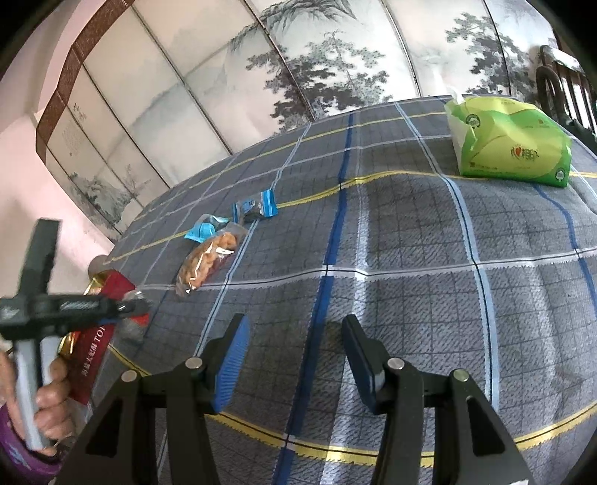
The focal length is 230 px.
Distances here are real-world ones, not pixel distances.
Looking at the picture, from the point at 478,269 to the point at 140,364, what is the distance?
305 mm

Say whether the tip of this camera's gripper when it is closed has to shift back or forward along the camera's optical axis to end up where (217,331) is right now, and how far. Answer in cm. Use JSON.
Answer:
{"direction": "forward", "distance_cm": 4.3}

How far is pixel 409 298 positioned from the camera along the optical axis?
4.67 inches

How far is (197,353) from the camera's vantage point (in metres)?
0.166

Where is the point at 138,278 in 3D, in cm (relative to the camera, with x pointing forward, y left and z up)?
(33.0, 26.7, -3.6)

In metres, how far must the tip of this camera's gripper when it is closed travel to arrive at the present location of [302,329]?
0.016

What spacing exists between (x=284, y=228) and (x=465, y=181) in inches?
6.86

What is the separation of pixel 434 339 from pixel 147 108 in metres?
1.441

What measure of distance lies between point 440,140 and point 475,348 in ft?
0.824

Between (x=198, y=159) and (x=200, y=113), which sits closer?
(x=200, y=113)

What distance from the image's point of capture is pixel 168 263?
30.3 cm

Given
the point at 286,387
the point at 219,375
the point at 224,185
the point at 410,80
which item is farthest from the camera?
the point at 410,80

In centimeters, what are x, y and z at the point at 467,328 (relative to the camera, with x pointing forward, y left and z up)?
(9.0, -9.0, -3.7)

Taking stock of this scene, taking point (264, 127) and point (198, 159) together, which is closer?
point (264, 127)

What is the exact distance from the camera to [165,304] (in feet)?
0.767

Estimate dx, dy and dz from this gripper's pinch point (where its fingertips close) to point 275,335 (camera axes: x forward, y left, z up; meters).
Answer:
(0.018, 0.014, -0.015)

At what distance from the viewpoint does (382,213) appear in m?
0.176

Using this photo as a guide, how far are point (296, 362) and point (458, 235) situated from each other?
0.136m

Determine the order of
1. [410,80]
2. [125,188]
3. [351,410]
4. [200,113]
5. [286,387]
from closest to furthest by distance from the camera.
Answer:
1. [351,410]
2. [286,387]
3. [410,80]
4. [200,113]
5. [125,188]

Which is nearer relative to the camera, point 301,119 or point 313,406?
point 313,406

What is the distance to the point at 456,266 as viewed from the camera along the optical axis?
0.115 metres

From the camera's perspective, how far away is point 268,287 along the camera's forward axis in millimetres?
182

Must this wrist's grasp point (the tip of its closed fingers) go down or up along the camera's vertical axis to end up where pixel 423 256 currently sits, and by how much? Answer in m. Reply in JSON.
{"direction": "up", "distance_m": 0.038}

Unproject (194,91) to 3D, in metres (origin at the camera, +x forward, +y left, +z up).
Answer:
(0.824, 0.482, 0.810)

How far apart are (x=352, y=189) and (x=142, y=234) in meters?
0.555

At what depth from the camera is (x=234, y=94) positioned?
0.820 m

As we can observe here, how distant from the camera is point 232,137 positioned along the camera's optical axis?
3.345ft
